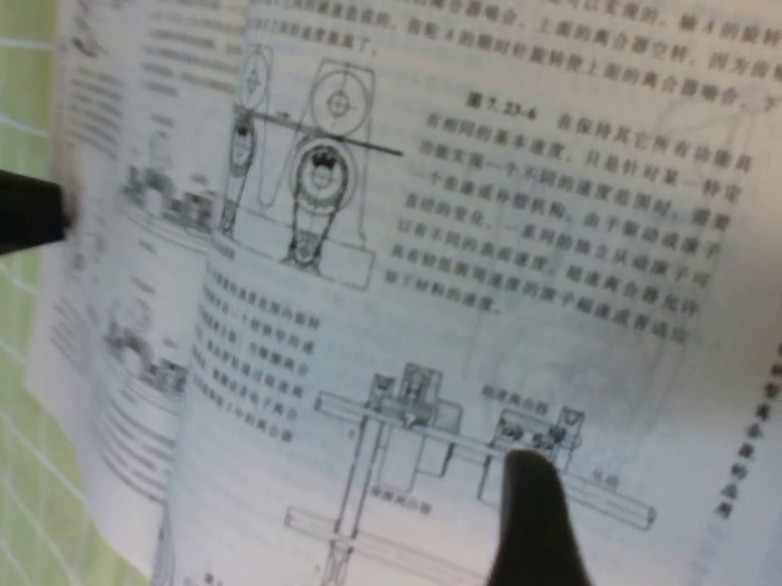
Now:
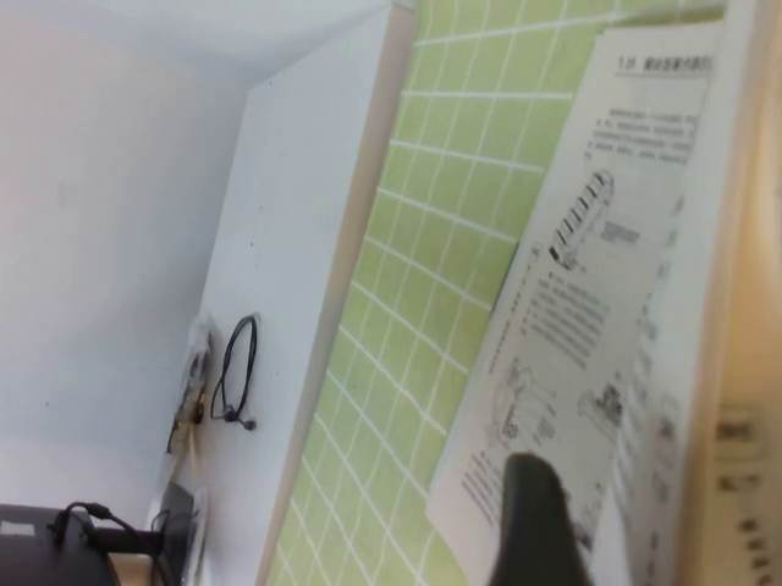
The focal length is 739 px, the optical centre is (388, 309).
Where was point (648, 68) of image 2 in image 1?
out of view
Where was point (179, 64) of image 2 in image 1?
out of view
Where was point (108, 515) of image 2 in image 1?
out of view
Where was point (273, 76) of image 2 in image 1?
out of view
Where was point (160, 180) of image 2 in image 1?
out of view
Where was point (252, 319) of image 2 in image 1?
out of view
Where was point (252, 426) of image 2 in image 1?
out of view
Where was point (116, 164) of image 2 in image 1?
out of view
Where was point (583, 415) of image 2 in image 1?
[126, 216]
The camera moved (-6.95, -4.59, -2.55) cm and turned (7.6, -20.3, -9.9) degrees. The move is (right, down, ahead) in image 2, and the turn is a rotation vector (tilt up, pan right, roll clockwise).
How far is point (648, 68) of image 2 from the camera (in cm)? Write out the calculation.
Same point in image 1: out of view, so can't triangulate
Depth by eye ~ 32.5 cm
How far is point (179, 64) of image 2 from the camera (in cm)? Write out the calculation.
Same point in image 1: out of view, so can't triangulate
Depth by eye ~ 124.7 cm
